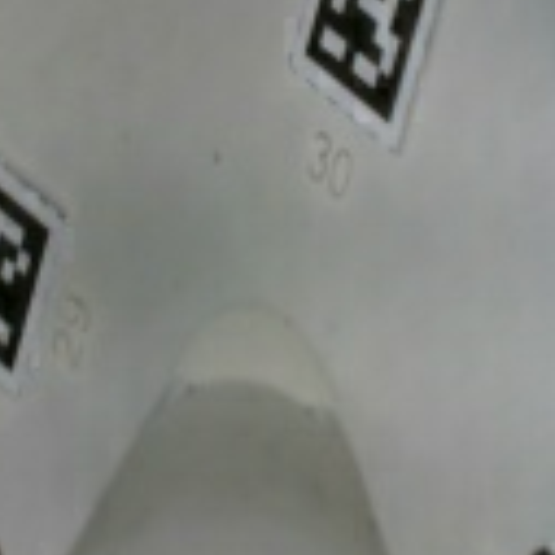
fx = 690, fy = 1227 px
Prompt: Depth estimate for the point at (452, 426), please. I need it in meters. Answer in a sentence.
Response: Measured from the camera, the point at (452, 426) is 0.15 meters away.

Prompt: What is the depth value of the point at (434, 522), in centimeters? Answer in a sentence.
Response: Along the camera's viewing axis, the point at (434, 522) is 15 centimeters out.

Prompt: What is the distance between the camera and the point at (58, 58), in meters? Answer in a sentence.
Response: Relative to the camera, the point at (58, 58) sits at a depth of 0.14 meters.

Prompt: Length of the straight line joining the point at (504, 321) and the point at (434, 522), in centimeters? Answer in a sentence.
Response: The distance separating the point at (504, 321) and the point at (434, 522) is roughly 3 centimeters.

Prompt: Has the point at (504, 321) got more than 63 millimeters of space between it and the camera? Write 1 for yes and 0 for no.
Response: 1

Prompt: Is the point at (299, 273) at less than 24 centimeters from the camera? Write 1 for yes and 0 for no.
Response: 1

